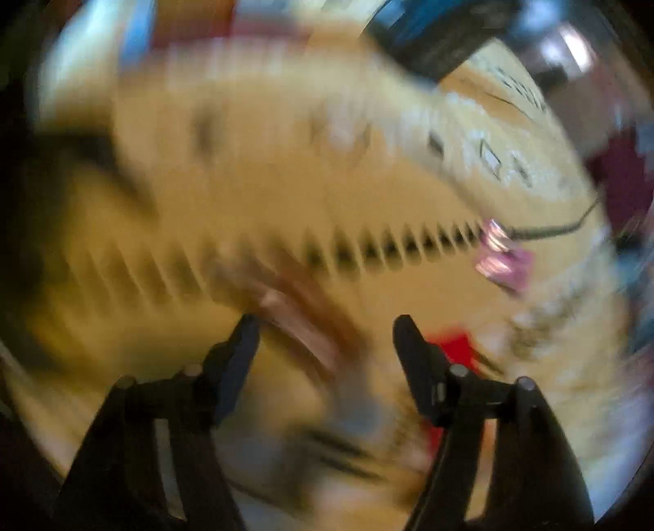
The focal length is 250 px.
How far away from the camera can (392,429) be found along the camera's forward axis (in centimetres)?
12.7

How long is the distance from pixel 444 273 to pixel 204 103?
0.200 metres

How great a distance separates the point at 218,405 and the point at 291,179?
4.62 inches

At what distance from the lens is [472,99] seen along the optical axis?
9.45 inches

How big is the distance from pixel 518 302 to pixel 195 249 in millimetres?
284

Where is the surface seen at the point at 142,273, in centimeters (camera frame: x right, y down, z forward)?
(-8.8, 0.7, 9.9)

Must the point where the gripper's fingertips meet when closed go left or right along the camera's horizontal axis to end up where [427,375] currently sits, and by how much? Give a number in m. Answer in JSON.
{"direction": "right", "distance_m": 0.036}

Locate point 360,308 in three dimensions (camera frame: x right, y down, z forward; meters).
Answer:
(0.021, 0.027, 0.137)

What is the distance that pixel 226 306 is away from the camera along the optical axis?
0.370 feet

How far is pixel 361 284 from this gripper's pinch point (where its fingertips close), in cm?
3.3

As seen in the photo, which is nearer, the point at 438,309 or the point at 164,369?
the point at 164,369

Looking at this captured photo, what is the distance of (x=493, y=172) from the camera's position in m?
0.214

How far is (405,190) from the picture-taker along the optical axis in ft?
0.540

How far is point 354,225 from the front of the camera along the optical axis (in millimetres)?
145

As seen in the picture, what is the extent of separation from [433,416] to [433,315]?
0.325 ft

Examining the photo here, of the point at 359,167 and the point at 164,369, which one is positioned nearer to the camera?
the point at 164,369

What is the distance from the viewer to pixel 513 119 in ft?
0.943

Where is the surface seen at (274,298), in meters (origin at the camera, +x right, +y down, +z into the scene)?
(-0.024, 0.020, 0.122)

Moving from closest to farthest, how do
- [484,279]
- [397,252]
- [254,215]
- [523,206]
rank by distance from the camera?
1. [254,215]
2. [397,252]
3. [484,279]
4. [523,206]

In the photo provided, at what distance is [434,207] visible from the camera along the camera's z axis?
6.76 inches

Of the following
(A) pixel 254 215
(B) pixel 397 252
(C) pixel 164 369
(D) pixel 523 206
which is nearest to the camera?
(C) pixel 164 369

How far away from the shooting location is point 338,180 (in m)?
0.147

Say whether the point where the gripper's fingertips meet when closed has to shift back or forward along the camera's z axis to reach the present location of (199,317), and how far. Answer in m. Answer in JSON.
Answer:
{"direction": "back", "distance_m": 0.023}

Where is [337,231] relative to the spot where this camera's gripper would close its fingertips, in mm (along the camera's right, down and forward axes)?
(7, -52, 11)

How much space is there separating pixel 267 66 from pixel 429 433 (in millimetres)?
294

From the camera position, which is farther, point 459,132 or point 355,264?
point 459,132

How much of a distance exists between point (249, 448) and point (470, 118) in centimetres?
35.8
